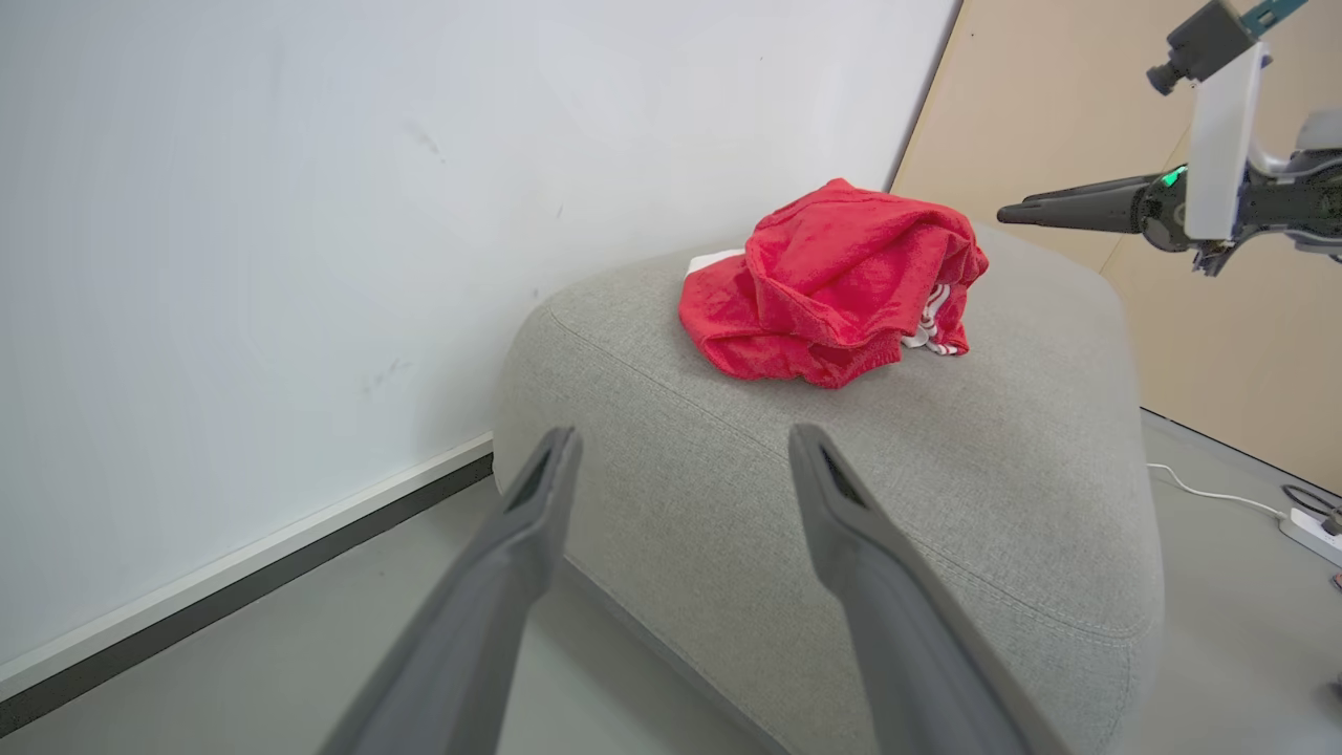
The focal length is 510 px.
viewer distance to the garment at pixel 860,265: 37 cm.
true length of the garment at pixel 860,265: 22 cm.
